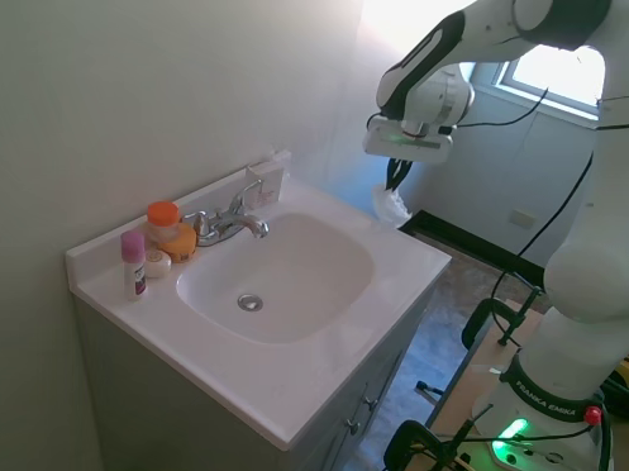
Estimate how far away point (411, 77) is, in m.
0.868
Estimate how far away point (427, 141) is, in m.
1.119
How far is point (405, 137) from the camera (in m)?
1.113
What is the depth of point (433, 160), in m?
1.149
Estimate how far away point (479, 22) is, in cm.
74.4
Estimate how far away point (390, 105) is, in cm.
93.6
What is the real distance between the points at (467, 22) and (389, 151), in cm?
38.6
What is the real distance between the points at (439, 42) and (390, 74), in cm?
14.4
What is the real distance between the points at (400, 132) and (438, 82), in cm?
17.8
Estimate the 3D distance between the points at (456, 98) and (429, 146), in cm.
19.4
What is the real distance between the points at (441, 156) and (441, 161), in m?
0.013
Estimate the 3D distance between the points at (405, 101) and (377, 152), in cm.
21.4
